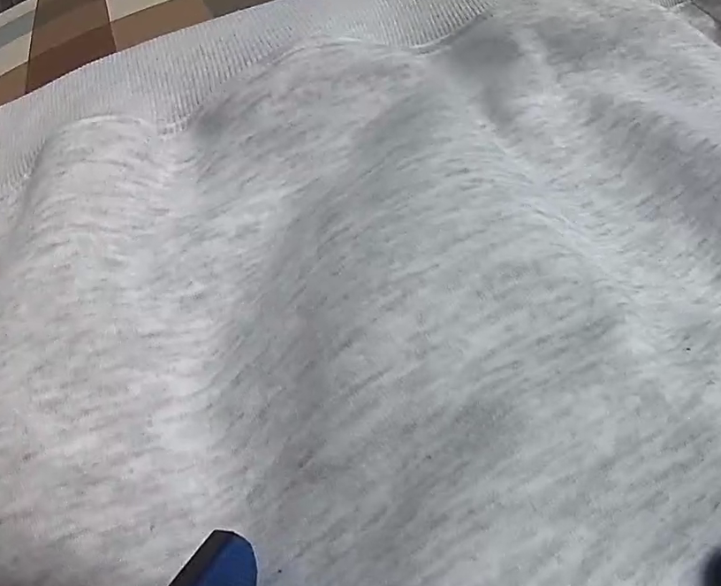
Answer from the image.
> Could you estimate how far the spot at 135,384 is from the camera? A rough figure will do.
approx. 12 centimetres
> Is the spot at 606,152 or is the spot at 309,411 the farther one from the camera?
the spot at 606,152
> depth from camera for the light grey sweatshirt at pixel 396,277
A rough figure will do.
approx. 12 centimetres
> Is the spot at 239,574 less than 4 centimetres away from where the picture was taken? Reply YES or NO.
NO
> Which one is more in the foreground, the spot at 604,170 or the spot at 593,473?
the spot at 593,473
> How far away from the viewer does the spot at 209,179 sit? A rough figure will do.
approx. 16 centimetres
